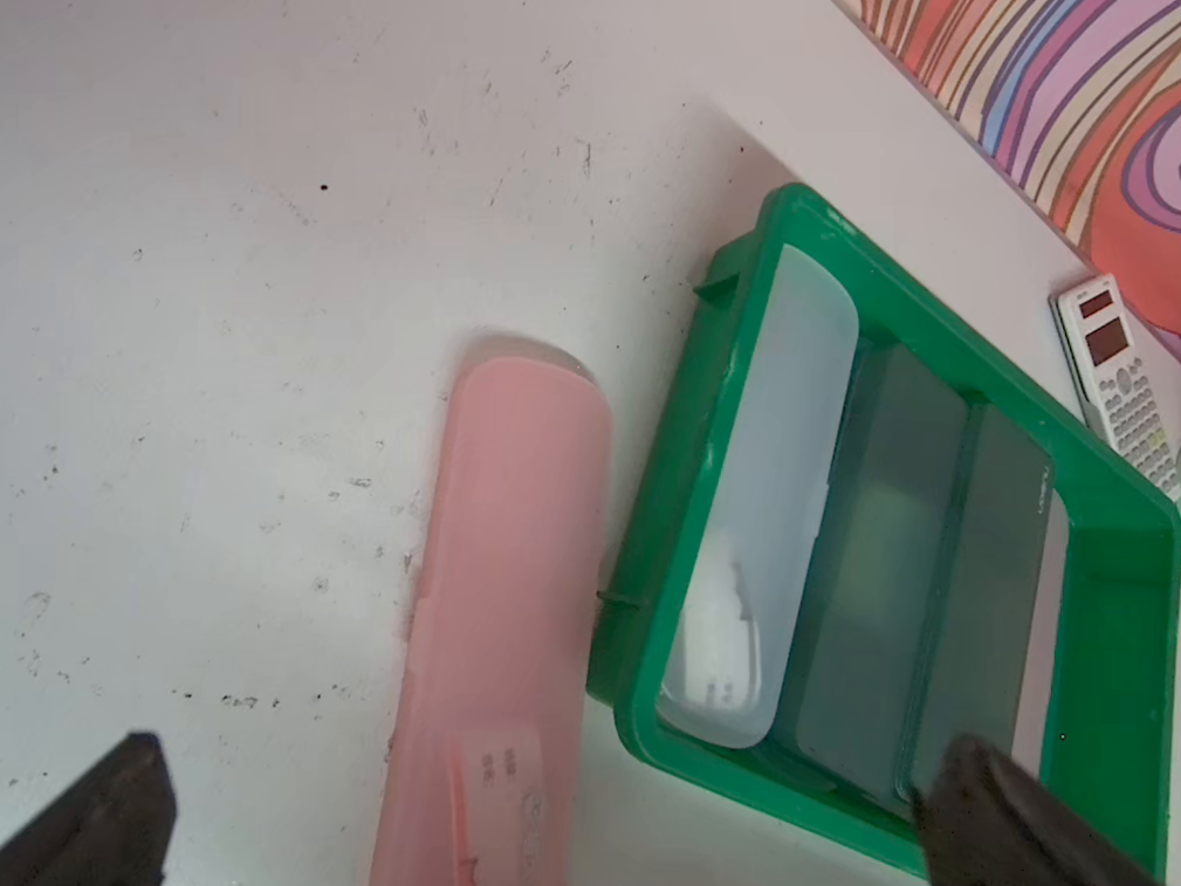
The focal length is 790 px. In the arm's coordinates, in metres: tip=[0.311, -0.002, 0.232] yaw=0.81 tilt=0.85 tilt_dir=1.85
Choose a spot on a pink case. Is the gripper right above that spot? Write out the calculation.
Pink case: pixel (468, 857)
Spot straight below the gripper: (238, 621)
Offset right in the image: about 0.092 m
Offset up in the image: about -0.086 m
Image right, in the arm's axes = (cos(yaw), sin(yaw)) = (cos(0.81), sin(0.81)) = (0.689, 0.724)
Image up, in the arm's axes = (-sin(yaw), cos(yaw)) = (-0.724, 0.689)
Move = offset right * image right + offset up * image up = 0.092 * (0.689, 0.724) + (-0.086) * (-0.724, 0.689) = (0.126, 0.007) m
Goal = tip + move = (0.311, -0.002) + (0.126, 0.007) = (0.437, 0.005) m
Length of the move = sqrt(0.126^2 + 0.007^2) = 0.126 m
Lined up (within 0.02 m)? 0.126 >= 0.02, so no
